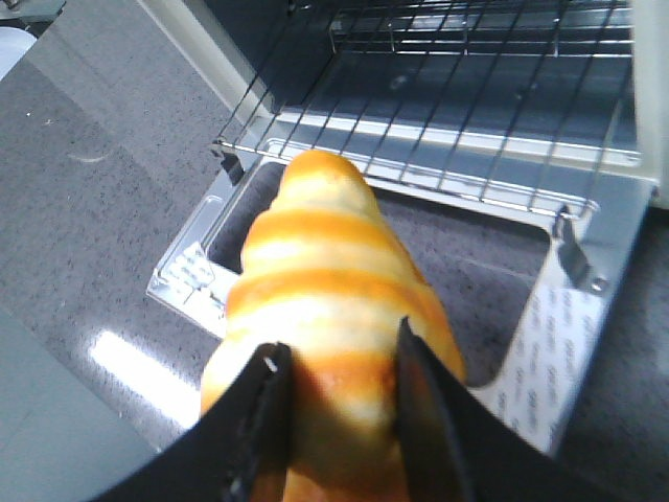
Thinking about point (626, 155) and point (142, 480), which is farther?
point (626, 155)

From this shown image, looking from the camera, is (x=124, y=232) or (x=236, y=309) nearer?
(x=236, y=309)

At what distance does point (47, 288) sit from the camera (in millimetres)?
502

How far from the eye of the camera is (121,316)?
0.431 m

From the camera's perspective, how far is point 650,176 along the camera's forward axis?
0.780 feet

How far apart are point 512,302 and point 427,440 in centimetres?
22.0

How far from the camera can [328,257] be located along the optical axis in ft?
0.421

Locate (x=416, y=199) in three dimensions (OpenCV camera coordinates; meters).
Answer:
(0.059, -0.027, 0.355)

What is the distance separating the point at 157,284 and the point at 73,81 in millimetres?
520

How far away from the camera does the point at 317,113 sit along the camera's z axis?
15.19 inches

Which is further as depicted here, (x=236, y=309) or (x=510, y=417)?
(x=510, y=417)

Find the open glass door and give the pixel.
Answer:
[544, 346]

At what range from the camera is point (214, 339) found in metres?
0.372

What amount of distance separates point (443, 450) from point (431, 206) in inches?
11.16

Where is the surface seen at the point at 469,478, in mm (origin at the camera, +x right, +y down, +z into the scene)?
(17, 30, 65)

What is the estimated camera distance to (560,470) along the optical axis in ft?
0.218

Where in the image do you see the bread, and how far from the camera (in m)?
(329,294), 0.118 m

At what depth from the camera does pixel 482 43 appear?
1.208ft

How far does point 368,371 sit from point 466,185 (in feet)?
0.683
